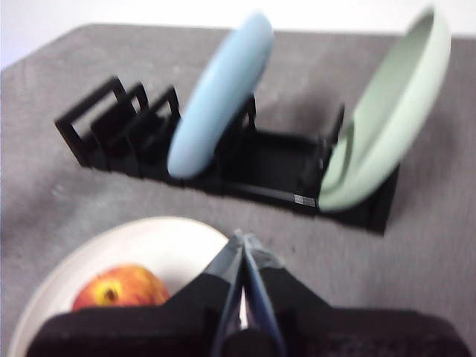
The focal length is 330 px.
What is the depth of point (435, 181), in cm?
37.1
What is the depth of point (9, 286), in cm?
34.7
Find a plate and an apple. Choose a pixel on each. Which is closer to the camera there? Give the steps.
Plate: pixel (175, 247), depth ≈ 34.4 cm
Apple: pixel (126, 285), depth ≈ 25.3 cm
Compare the depths: 25.3 < 34.4
Answer: apple
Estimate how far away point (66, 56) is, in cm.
76.8
